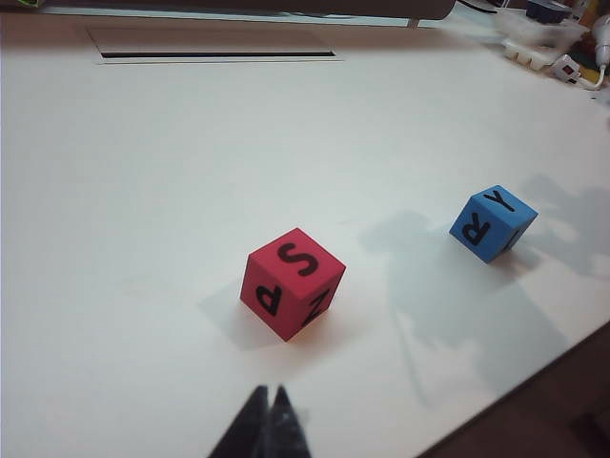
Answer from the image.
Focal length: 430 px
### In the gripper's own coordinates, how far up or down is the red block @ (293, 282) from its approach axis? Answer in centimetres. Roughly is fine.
Move the gripper 10 centimetres down.

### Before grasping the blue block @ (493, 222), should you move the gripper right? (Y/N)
Y

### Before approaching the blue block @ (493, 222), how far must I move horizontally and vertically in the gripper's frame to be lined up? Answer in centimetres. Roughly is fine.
It's 18 centimetres right and 12 centimetres down.

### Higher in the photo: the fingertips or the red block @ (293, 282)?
In the photo, the red block @ (293, 282) appears higher than the fingertips.

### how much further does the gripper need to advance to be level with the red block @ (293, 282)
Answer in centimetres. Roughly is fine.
The red block @ (293, 282) is 18 centimetres ahead.

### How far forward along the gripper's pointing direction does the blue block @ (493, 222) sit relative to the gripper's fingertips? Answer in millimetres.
314 millimetres forward.

